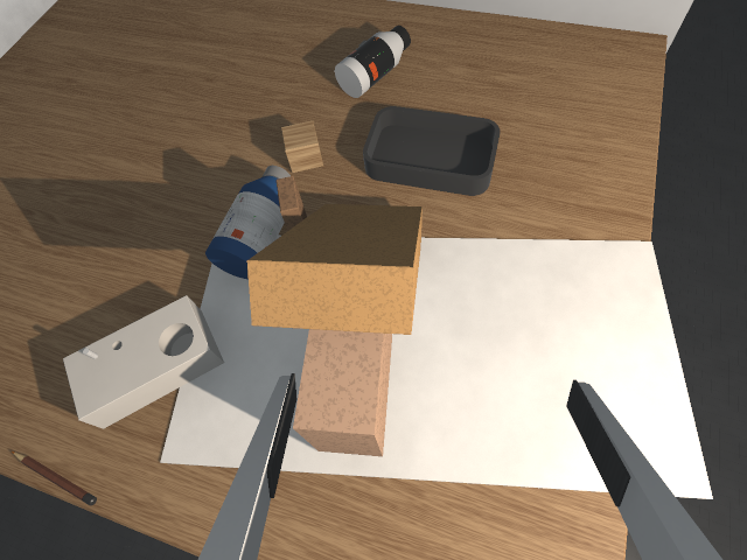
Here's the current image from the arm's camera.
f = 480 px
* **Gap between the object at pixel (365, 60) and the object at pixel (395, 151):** 49 mm
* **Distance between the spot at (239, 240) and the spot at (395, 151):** 221 mm
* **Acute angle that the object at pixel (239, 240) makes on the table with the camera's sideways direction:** 72 degrees
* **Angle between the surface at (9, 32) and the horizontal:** 90 degrees
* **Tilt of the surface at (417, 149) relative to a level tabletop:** 0 degrees
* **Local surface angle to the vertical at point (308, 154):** 0 degrees
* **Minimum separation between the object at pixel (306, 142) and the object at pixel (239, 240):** 28 mm
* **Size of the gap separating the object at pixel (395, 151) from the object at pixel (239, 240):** 84 mm
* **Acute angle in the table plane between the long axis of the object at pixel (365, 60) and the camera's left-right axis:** 49 degrees
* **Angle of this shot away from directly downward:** 28 degrees
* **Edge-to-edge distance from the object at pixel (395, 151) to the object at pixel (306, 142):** 50 mm
